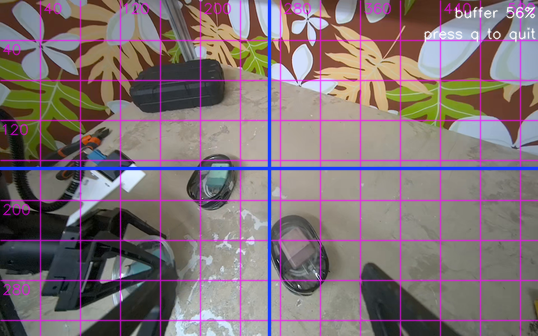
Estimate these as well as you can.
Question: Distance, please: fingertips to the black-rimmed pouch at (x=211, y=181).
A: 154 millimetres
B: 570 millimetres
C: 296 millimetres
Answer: C

